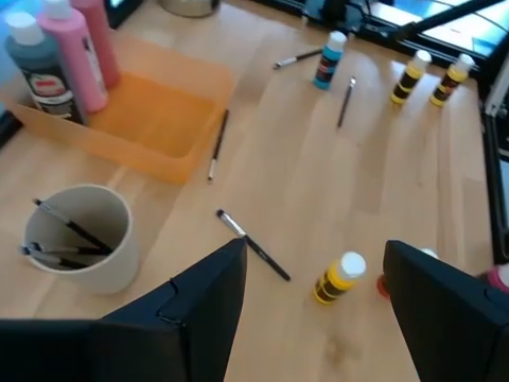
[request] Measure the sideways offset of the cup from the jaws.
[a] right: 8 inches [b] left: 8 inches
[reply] [b] left: 8 inches
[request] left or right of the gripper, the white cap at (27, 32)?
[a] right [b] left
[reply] [b] left
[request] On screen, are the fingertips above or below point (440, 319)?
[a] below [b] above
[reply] [b] above
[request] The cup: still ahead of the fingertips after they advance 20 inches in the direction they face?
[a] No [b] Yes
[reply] [a] No
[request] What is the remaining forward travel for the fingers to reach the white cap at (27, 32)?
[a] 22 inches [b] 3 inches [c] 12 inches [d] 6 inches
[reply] [c] 12 inches
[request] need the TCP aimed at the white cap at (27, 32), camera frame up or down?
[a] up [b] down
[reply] [a] up
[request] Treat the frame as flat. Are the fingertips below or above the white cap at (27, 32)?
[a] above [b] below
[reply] [b] below
